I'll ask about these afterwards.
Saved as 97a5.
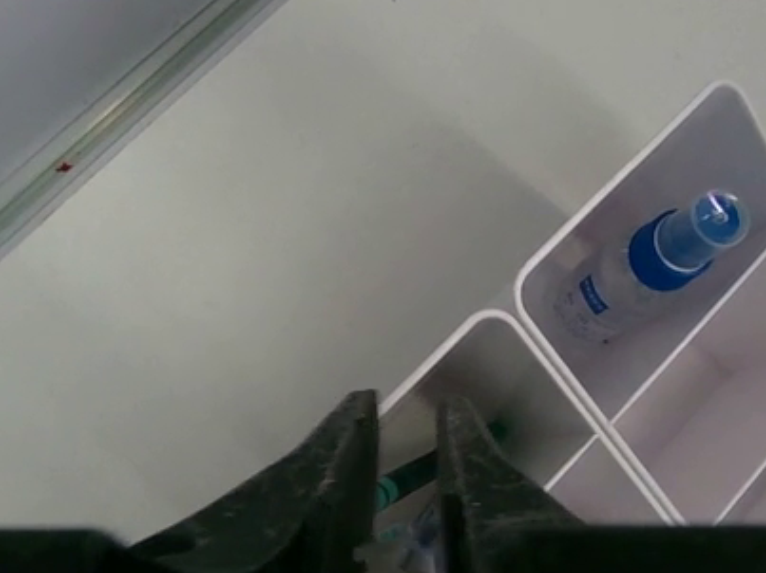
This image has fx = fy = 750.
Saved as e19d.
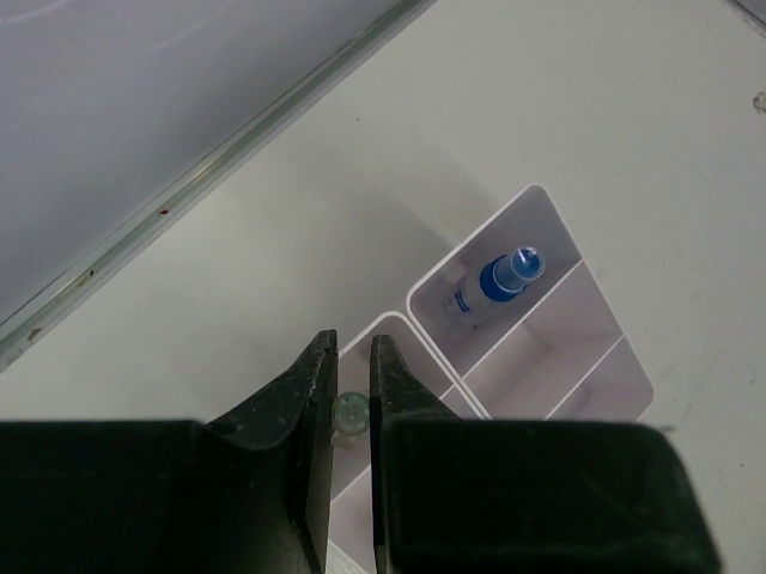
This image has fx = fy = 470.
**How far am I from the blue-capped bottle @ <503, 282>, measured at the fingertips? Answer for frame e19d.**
0.117 m

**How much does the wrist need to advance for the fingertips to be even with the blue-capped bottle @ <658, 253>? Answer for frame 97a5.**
0.080 m

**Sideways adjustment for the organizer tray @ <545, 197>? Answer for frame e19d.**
Right 0.091 m

